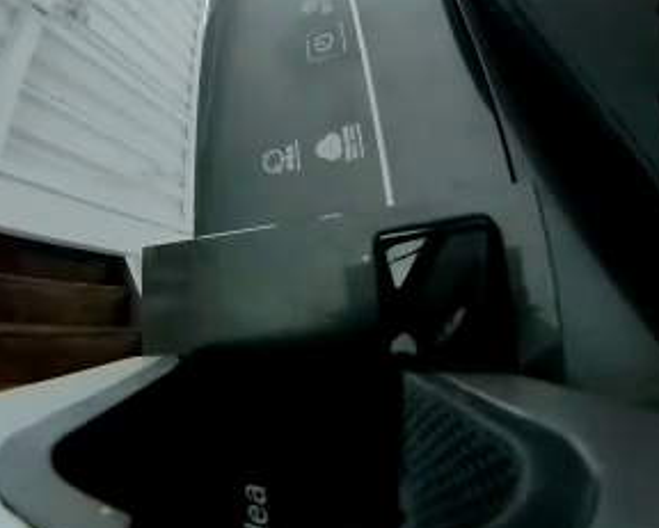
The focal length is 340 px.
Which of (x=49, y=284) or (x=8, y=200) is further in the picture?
(x=49, y=284)

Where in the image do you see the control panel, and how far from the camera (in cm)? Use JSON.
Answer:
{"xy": [316, 44], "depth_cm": 13.5}

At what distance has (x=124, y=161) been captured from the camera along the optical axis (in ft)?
6.791

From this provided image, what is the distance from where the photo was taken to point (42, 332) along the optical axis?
1.182 meters

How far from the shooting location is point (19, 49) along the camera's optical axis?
42.80 inches

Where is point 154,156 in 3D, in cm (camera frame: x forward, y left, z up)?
(235.7, 134.7, 80.0)

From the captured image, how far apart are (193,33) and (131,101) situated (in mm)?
1377

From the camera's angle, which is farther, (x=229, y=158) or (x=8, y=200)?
(x=8, y=200)

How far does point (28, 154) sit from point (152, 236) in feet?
2.933

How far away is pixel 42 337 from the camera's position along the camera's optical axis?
1173 millimetres

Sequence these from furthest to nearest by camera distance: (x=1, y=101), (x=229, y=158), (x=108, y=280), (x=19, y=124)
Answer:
1. (x=108, y=280)
2. (x=19, y=124)
3. (x=1, y=101)
4. (x=229, y=158)

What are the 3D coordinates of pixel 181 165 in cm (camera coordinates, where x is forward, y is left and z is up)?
(269.5, 125.9, 81.9)

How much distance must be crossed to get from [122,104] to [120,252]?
1.147m

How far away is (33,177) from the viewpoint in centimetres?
122.4

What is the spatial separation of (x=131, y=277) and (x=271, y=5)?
2.093 meters

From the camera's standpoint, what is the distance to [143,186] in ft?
7.361

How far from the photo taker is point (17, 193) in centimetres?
115.6

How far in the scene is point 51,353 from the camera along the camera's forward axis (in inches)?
47.60
